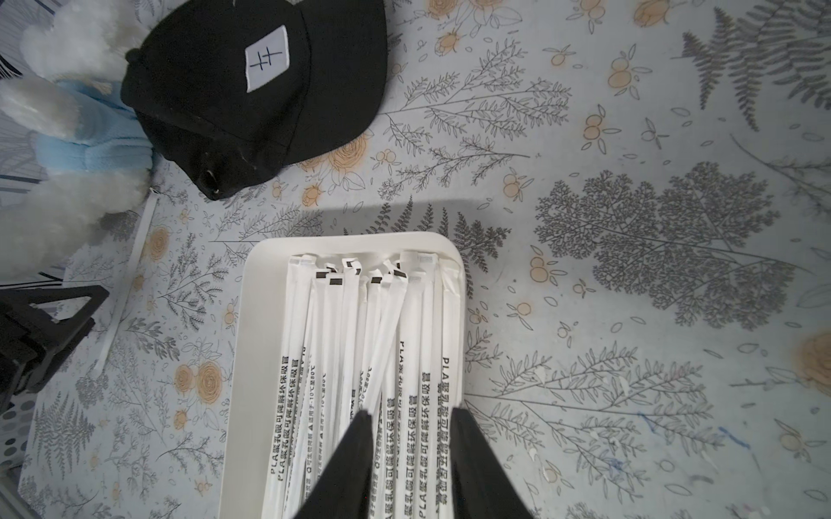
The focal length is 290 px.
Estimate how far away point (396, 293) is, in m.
0.227
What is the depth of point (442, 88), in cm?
24.0
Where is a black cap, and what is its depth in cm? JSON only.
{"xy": [255, 81], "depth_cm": 26.8}
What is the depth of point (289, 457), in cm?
24.2
